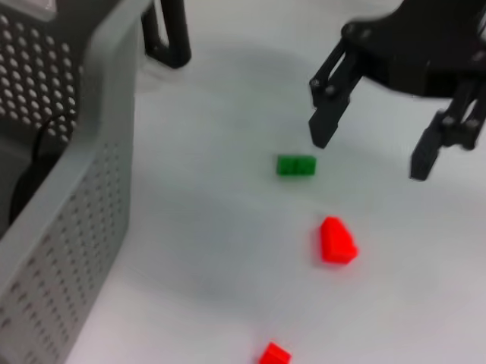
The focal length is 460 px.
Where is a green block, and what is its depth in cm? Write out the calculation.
Position in the image: (295, 164)
Edge pixels: (276, 165), (315, 165)
Apparent span = 315 − 276 = 39 px
True span ≈ 3.3 cm
Depth = focal length × true span / apparent span = 460 × 3.3 / 39 = 38.9 cm
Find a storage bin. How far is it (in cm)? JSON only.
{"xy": [68, 197], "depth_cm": 16.4}
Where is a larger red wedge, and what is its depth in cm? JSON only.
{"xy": [336, 240], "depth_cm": 34.0}
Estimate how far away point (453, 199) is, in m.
0.40
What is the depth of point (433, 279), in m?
0.35
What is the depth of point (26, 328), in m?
0.19
